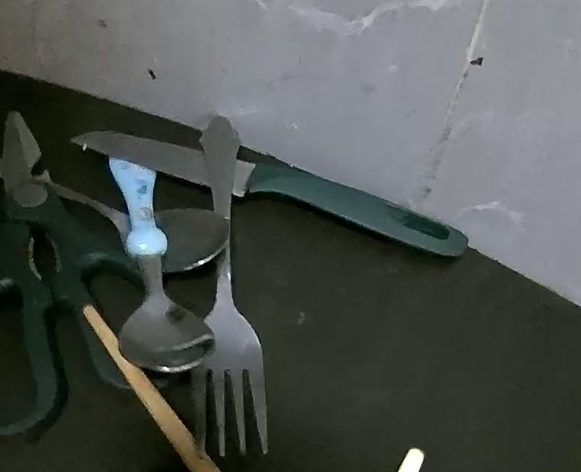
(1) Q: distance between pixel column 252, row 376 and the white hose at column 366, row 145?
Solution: no white hose in this image
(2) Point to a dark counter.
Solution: column 532, row 371
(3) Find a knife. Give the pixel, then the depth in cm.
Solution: column 304, row 189, 26.0 centimeters
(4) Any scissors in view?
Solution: yes
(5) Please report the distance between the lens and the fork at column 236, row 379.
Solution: approx. 19.0 centimeters
